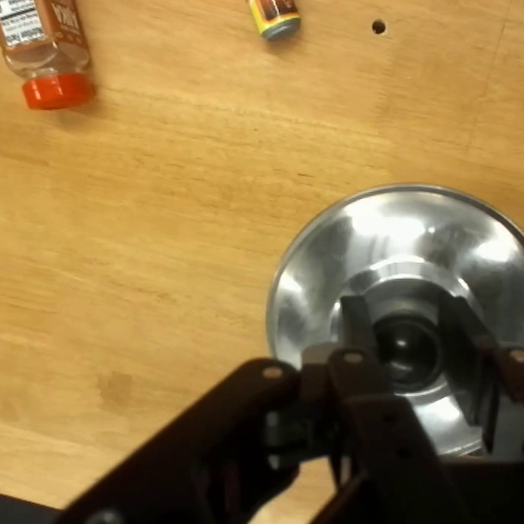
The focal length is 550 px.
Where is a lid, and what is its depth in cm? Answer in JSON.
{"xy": [59, 91], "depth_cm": 37.2}
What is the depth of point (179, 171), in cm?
41.4
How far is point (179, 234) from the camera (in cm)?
42.6
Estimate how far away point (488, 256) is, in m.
0.176
